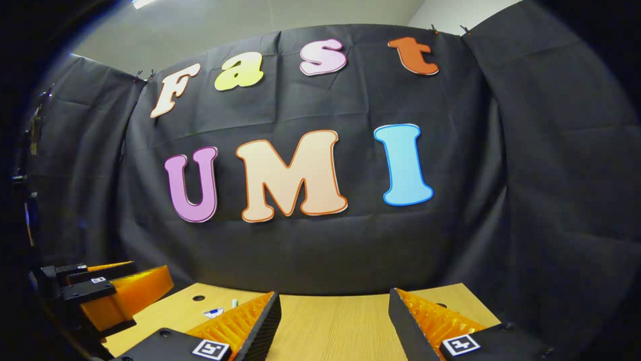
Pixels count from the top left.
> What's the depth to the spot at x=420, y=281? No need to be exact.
About 61 centimeters.
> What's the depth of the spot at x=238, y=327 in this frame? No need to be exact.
About 8 centimeters.
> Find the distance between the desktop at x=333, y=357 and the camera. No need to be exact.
About 31 centimeters.
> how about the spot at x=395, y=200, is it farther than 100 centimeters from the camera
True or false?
False.
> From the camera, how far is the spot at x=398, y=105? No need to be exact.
About 70 centimeters.
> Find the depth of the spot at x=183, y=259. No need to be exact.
About 66 centimeters.
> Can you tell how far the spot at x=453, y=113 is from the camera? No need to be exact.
About 67 centimeters.
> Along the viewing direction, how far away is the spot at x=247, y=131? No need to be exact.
About 71 centimeters.
